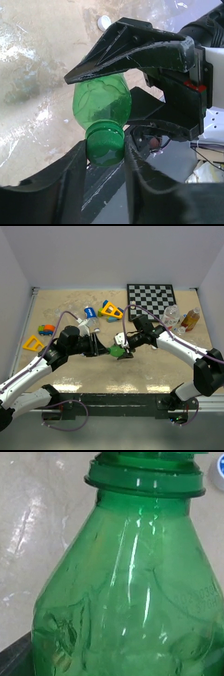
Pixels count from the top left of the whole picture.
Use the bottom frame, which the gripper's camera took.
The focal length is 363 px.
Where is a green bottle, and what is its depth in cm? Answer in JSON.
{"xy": [129, 641], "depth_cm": 9.2}
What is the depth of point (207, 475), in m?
0.319
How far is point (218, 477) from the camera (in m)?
0.309
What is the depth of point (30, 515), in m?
0.283
